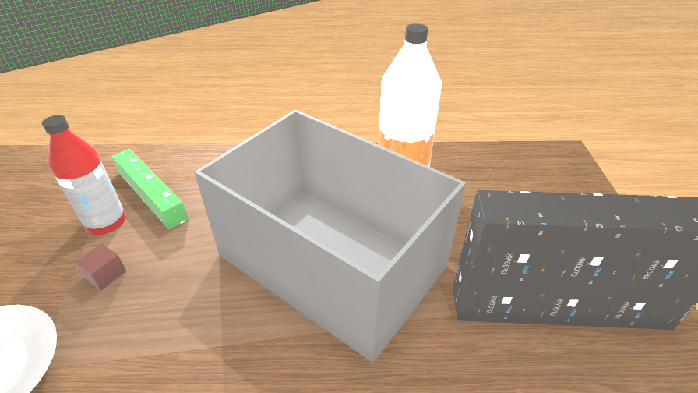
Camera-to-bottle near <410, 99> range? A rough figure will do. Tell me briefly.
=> 62 centimeters or so.
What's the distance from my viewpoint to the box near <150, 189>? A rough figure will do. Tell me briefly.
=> About 77 centimeters.
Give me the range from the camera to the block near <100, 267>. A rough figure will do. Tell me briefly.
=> Approximately 65 centimeters.
